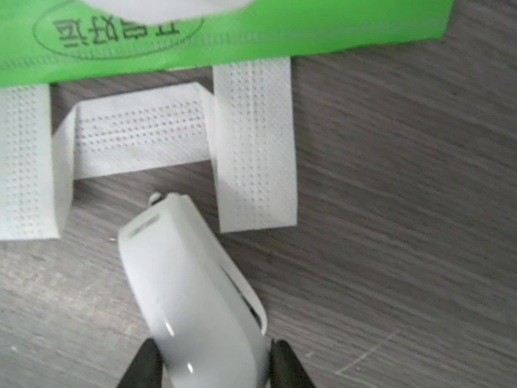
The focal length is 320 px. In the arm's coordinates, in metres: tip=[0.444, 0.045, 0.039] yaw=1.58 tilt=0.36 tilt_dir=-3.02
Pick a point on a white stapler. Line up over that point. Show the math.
White stapler: pixel (189, 309)
Spot straight below the gripper: (227, 354)
Offset right in the picture: about -0.010 m
Offset up in the picture: about 0.017 m
Picture right, in the arm's axes = (cos(yaw), sin(yaw)) = (cos(1.58), sin(1.58)) = (-0.009, 1.000)
Picture up, in the arm's axes = (-sin(yaw), cos(yaw)) = (-1.000, -0.009)
Move = offset right * picture right + offset up * picture up = -0.010 * (-0.009, 1.000) + 0.017 * (-1.000, -0.009) = (-0.017, -0.010) m
New position = tip + move = (0.444, 0.045) + (-0.017, -0.010) = (0.427, 0.035) m
Distance to move = sqrt((-0.017)^2 + (-0.010)^2) = 0.01972 m
Lined up before moving (within 0.02 m)? 0.01972 < 0.02, so yes
